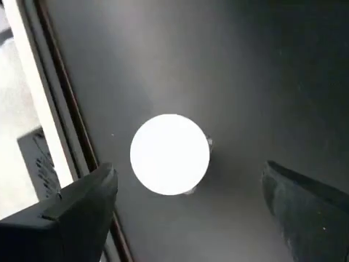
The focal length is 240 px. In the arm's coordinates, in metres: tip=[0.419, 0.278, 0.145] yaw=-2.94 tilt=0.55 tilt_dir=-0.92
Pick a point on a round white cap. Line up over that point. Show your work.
Round white cap: pixel (169, 154)
Spot straight below the gripper: (195, 173)
Gap right in the picture ~ -0.013 m
Gap up in the picture ~ 0.010 m
Picture right, in the arm's axes = (cos(yaw), sin(yaw)) = (cos(-2.94), sin(-2.94)) = (-0.980, -0.200)
Picture up, in the arm's axes = (-sin(yaw), cos(yaw)) = (0.200, -0.980)
Move = gap right * picture right + gap up * picture up = -0.013 * (-0.980, -0.200) + 0.010 * (0.200, -0.980) = (0.015, -0.007) m
Target = tip + move = (0.419, 0.278) + (0.015, -0.007) = (0.434, 0.271) m
Distance to move = sqrt(0.015**2 + (-0.007)**2) = 0.017 m
Already lined up (within 0.02 m)? 0.017 < 0.02, so yes
